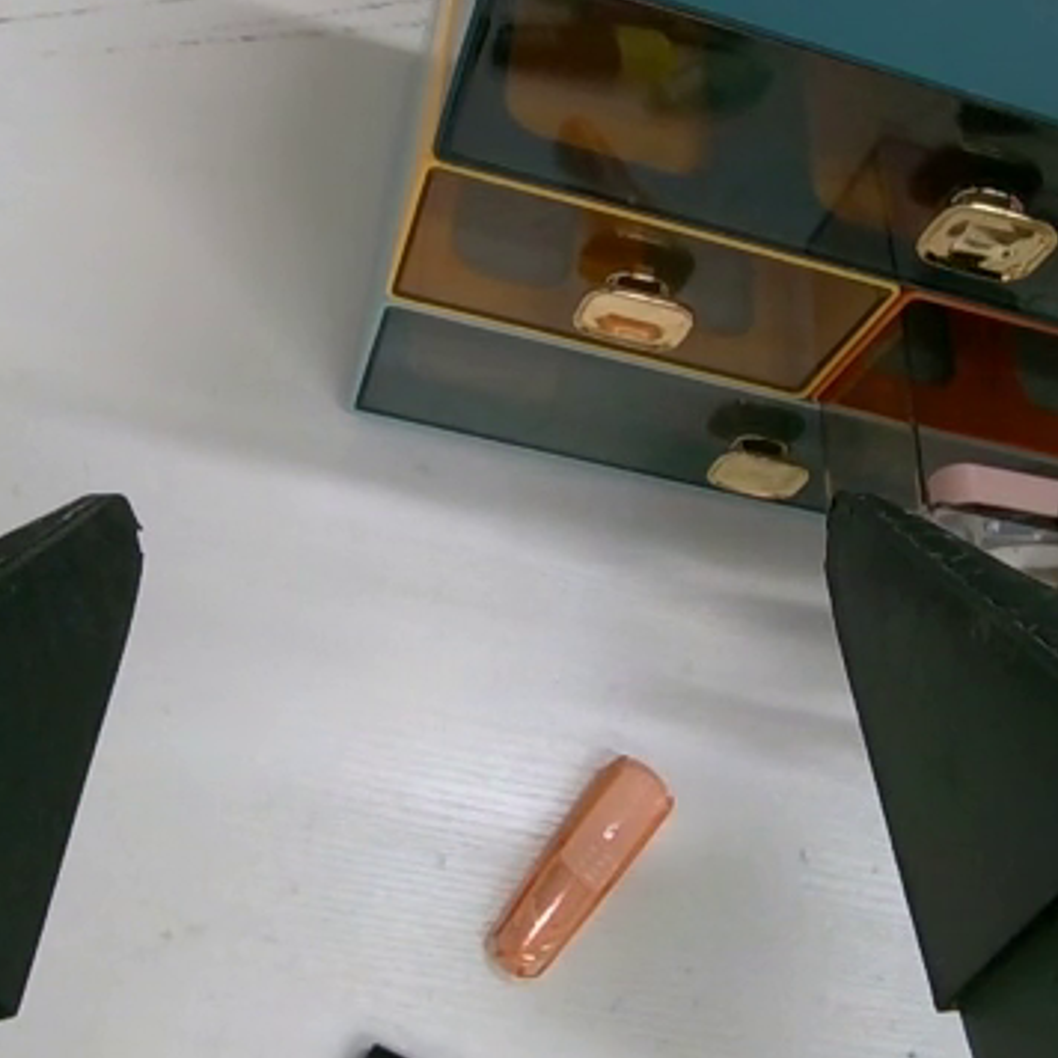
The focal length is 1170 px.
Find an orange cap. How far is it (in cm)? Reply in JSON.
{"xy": [625, 803], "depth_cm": 41.2}
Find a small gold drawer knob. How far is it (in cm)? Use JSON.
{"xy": [982, 239], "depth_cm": 34.7}
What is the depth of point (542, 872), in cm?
39.6
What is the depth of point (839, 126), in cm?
33.1
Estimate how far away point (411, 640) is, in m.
0.43
